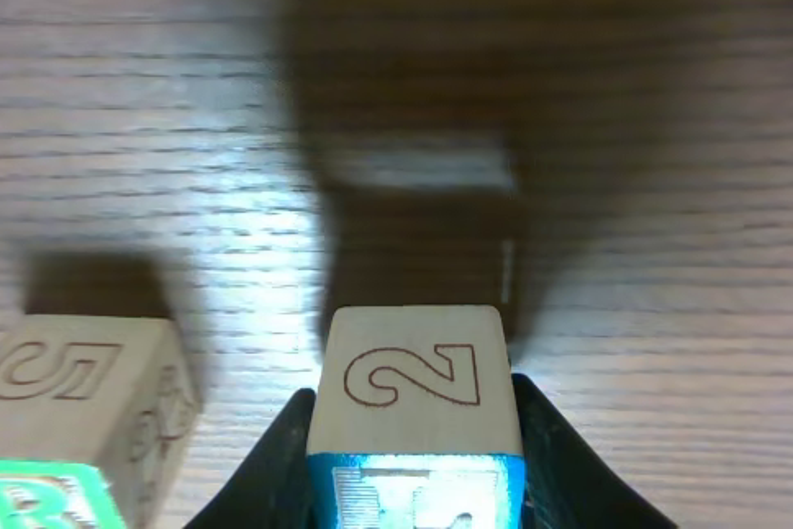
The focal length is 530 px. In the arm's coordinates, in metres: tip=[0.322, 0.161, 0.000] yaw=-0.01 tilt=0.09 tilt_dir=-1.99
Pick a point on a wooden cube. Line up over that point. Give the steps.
Wooden cube: pixel (415, 447)
Going straight down, the gripper lands at: (399, 378)
Offset right in the picture: about 0.003 m
Offset up in the picture: about 0.016 m (measured parallel to the ground, though from here the point appears below the landing spot)
Picture right, in the arm's axes = (cos(yaw), sin(yaw)) = (cos(-0.01), sin(-0.01)) = (1.000, -0.010)
Picture up, in the arm's axes = (-sin(yaw), cos(yaw)) = (0.010, 1.000)
Move = offset right * picture right + offset up * picture up = 0.003 * (1.000, -0.010) + 0.016 * (0.010, 1.000) = (0.003, 0.016) m
New position = tip + move = (0.322, 0.161) + (0.003, 0.016) = (0.325, 0.177) m
Distance to move = sqrt(0.003^2 + 0.016^2) = 0.016 m
Already lined up (within 0.02 m)? 0.016 < 0.02, so yes
